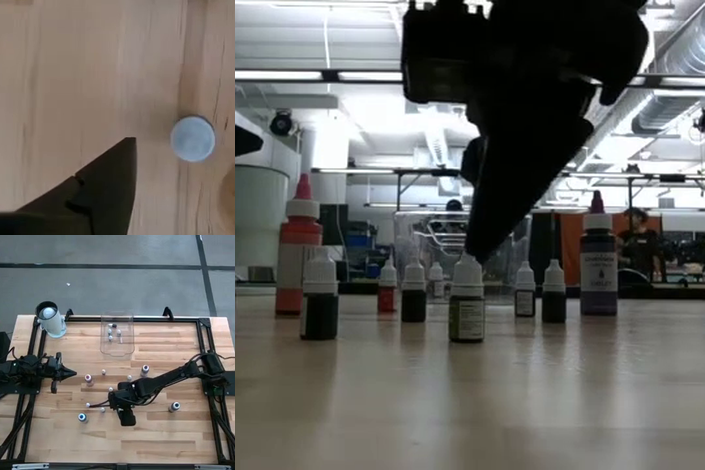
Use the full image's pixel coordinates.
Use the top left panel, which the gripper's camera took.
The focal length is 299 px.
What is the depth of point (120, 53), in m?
0.155
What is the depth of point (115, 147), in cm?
9.5
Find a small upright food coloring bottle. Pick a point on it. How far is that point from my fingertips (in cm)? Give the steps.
Where the fingertips would meet: at (191, 148), depth ≈ 10.9 cm
Small upright food coloring bottle: at (194, 137), depth ≈ 11.2 cm
Ahead = object depth - fingertip depth = 11.2 - 10.9 = 0.3 cm
Right of the fingertips ≈ 0.1 cm
Down from the fingertips ≈ -0.3 cm
Straight-line distance = √(ahead² + right² + down²) = √(0.3² + 0.1² + (-0.3)²) = 0.4 cm
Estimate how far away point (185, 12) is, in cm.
15.1
